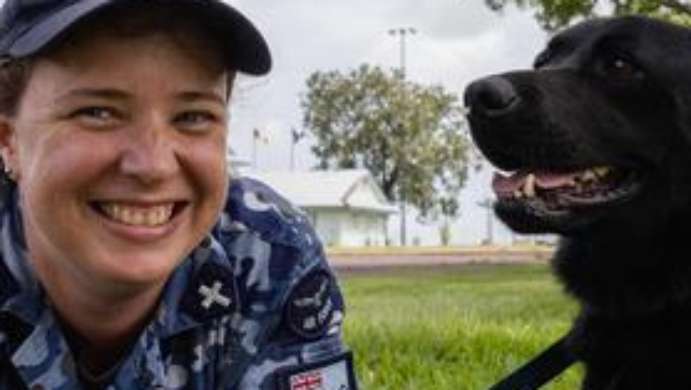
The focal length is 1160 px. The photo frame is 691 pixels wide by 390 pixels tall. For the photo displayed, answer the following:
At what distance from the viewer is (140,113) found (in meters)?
2.06

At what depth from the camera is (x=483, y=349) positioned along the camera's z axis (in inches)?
217

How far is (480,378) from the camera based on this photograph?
4.60 m

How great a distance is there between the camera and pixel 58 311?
2337mm

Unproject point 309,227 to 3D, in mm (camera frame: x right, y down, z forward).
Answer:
(-86, 78, 2806)

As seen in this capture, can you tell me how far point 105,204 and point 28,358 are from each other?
1.28 feet

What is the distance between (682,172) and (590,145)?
0.20 metres

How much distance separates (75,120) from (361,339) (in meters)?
3.86

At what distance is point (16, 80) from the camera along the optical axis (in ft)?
7.05

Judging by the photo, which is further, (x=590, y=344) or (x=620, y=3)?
(x=620, y=3)

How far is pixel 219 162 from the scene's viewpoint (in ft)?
7.11

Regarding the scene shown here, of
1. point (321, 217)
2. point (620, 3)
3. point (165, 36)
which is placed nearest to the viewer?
point (165, 36)

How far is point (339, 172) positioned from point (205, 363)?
68336 mm

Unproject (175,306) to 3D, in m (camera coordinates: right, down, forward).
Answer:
(-0.36, 0.24, 2.45)

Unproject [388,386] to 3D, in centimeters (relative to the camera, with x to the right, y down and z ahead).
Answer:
(17, 73, 439)

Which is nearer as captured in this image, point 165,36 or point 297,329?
point 165,36

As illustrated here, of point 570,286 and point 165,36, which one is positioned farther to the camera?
point 570,286

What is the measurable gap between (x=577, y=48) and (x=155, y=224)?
1.11 m

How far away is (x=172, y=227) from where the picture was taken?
85.3 inches

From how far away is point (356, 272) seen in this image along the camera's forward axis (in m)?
22.7

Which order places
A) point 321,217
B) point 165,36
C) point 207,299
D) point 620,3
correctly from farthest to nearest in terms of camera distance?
point 321,217, point 620,3, point 207,299, point 165,36

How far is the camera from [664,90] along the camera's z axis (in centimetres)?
247

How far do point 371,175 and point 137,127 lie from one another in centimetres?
6955
